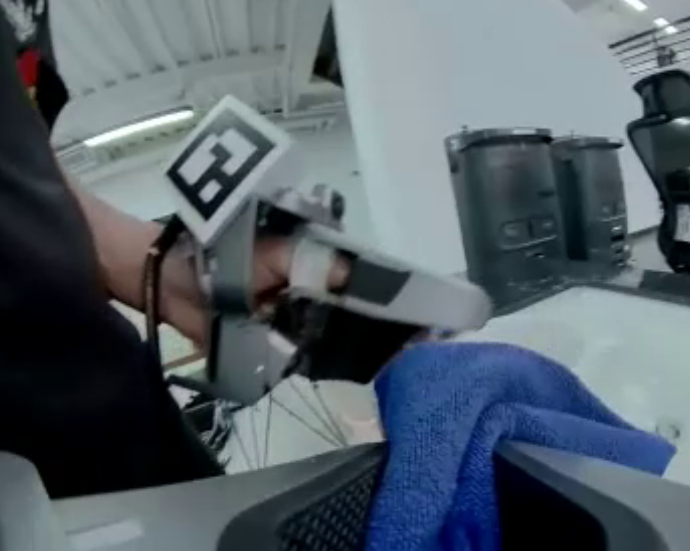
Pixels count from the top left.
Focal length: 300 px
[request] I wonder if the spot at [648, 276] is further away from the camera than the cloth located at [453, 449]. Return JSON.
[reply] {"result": true}
